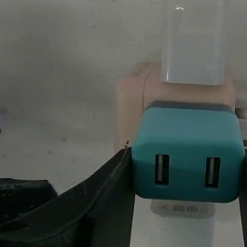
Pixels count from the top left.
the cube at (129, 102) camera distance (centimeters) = 17.1
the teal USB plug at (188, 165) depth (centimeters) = 12.7
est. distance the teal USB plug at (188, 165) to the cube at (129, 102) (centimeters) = 5.4
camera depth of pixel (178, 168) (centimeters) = 12.9
